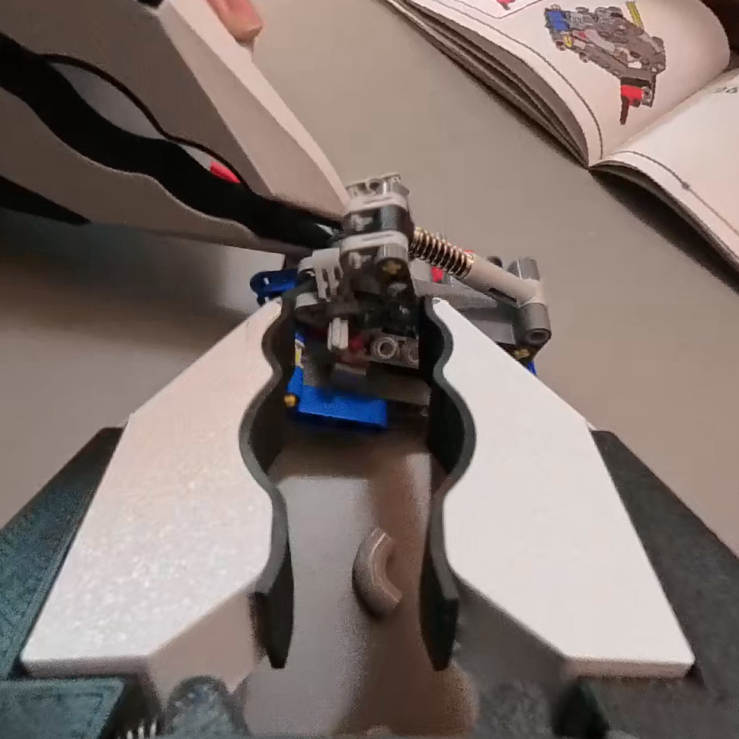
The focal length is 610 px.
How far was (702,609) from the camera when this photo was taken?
0.227ft

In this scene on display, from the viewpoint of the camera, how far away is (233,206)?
6.08 inches

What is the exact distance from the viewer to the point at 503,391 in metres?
0.102

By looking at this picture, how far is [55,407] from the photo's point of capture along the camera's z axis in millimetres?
167

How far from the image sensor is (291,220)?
0.157 meters

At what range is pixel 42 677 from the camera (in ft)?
0.202
